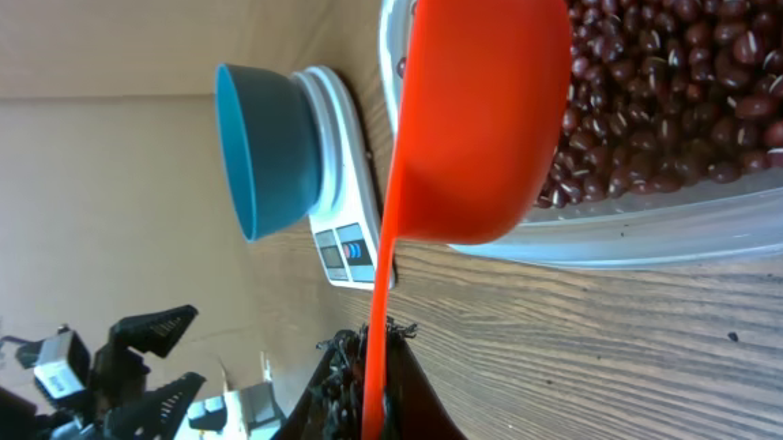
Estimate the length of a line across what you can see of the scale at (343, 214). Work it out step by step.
Actual span ≈ 21.0 cm
Edges: (327, 68), (352, 287)
Span in the image = √((352 - 327)² + (287 - 68)²) = 220 px
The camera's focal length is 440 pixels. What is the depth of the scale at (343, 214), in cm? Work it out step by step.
Depth = focal length · actual span / span in the image = 440 · 21.0 / 220 = 42.0 cm
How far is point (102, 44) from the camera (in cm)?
76.1
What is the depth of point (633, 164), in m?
0.127
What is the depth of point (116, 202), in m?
1.032
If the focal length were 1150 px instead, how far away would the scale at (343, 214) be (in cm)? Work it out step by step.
Depth = focal length · actual span / span in the image = 1150 · 21.0 / 220 = 109.8 cm
